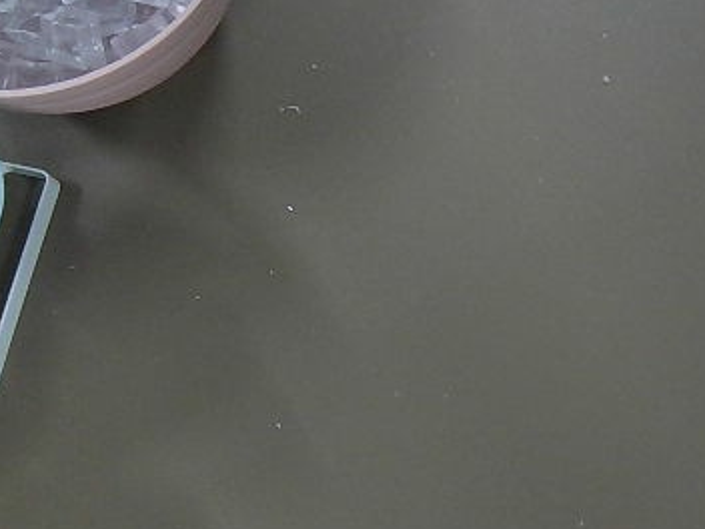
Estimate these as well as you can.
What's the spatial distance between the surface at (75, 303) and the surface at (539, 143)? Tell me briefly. Going straight from the surface at (75, 303) to the surface at (539, 143) covers 25.2 centimetres.
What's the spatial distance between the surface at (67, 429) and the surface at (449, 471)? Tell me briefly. Going straight from the surface at (67, 429) to the surface at (449, 471) covers 18.8 centimetres.
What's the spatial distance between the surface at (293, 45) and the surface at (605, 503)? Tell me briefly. Going straight from the surface at (293, 45) to the surface at (605, 503) covers 28.8 centimetres.
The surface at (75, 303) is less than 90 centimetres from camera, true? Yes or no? Yes
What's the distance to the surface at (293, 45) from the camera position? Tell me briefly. From where the picture was taken, the surface at (293, 45) is about 50.9 centimetres away.
